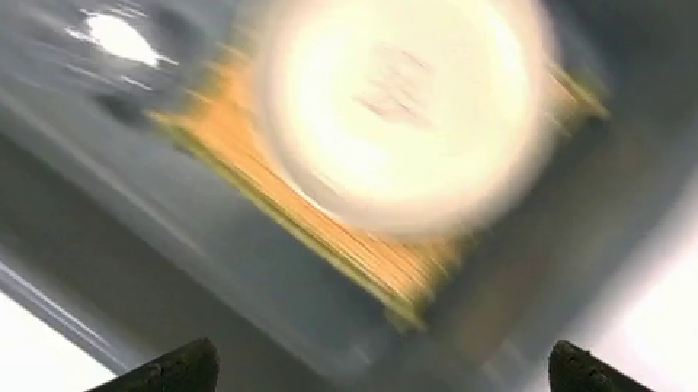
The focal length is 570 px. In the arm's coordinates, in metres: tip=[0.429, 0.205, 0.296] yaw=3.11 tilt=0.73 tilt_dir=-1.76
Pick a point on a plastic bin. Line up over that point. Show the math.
Plastic bin: pixel (105, 230)
Going straight down, the gripper lands at: (345, 249)
Offset right in the image ≈ -0.153 m
Offset up in the image ≈ 0.016 m
Image right, in the arm's axes = (cos(yaw), sin(yaw)) = (cos(3.11), sin(3.11)) = (-1.000, 0.032)
Image up, in the arm's axes = (-sin(yaw), cos(yaw)) = (-0.032, -1.000)
Move = offset right × image right + offset up × image up = -0.153 × (-1.000, 0.032) + 0.016 × (-0.032, -1.000) = (0.152, -0.021) m
Target = tip + move = (0.429, 0.205) + (0.152, -0.021) = (0.581, 0.184) m
Distance to move = √(0.152² + (-0.021)²) = 0.153 m
Lined up before the move (within 0.02 m)? 0.153 ≥ 0.02, so no
